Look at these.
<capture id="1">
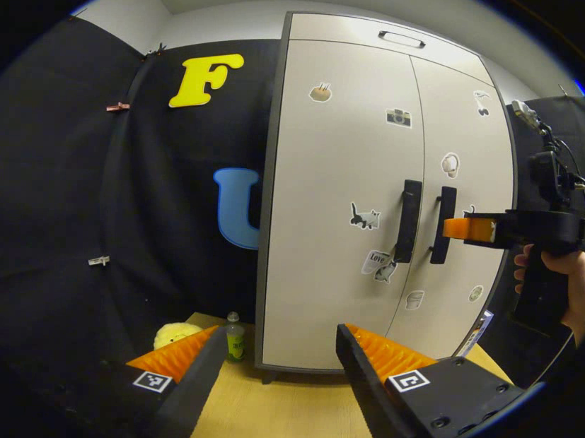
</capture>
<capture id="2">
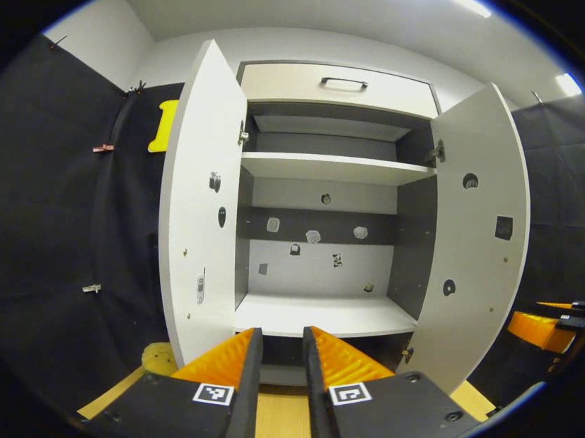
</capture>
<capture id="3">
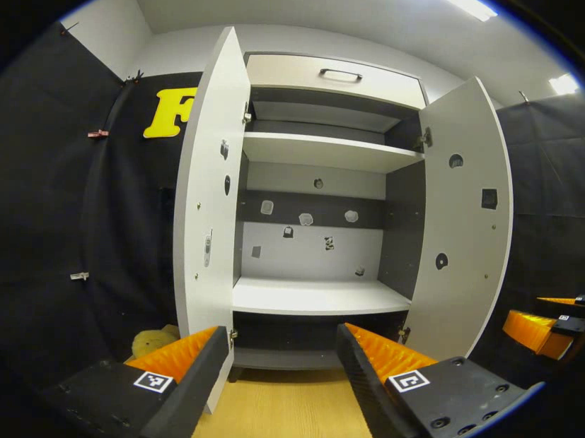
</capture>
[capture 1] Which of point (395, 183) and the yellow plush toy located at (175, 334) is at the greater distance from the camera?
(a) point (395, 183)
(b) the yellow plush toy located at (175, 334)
b
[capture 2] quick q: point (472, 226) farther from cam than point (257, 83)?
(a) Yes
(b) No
b
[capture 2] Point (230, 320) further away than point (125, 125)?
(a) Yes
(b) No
b
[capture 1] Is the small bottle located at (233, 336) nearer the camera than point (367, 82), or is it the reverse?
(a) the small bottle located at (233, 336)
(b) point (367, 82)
b
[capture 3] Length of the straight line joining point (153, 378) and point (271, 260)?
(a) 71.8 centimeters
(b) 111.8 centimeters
a
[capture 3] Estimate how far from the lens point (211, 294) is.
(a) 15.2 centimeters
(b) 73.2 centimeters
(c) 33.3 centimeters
c
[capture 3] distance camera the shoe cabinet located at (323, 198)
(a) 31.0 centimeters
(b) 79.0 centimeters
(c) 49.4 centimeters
b
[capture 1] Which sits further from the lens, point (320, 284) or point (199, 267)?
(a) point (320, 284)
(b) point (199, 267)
b
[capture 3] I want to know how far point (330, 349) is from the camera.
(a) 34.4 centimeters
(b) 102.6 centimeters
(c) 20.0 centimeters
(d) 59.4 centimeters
d
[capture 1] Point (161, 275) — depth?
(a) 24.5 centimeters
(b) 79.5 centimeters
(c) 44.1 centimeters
b
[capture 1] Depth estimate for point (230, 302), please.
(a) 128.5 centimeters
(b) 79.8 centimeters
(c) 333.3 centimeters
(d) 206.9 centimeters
b
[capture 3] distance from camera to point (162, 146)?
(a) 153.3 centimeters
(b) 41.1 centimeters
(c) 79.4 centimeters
c
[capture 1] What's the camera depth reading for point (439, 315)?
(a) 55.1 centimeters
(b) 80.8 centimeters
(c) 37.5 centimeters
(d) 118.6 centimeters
c
